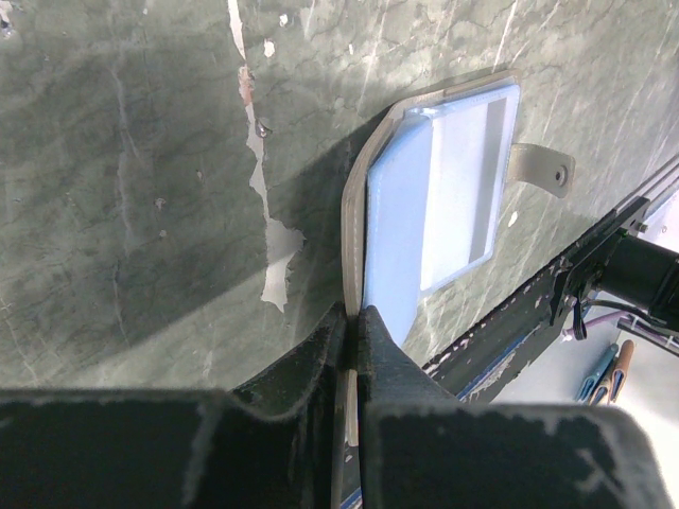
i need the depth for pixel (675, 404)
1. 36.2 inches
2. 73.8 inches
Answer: 1. 36.2 inches
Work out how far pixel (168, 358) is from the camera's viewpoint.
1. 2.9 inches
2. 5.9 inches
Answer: 2. 5.9 inches
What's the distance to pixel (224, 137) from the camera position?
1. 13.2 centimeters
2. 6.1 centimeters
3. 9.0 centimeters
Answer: 1. 13.2 centimeters
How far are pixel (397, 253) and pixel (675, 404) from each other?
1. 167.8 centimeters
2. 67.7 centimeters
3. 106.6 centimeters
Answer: 3. 106.6 centimeters
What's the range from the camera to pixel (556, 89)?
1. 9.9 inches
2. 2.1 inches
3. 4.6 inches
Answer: 1. 9.9 inches
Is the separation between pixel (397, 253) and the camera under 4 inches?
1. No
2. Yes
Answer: 1. No
